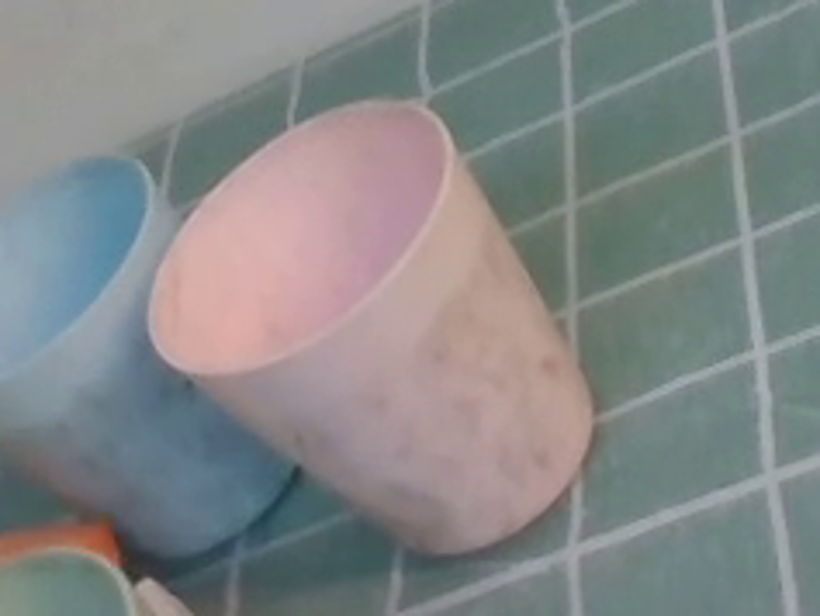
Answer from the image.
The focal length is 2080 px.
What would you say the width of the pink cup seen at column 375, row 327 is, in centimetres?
6.6 centimetres

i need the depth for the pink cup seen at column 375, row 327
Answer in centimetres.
40.8 centimetres

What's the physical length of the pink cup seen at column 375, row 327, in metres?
0.103 metres

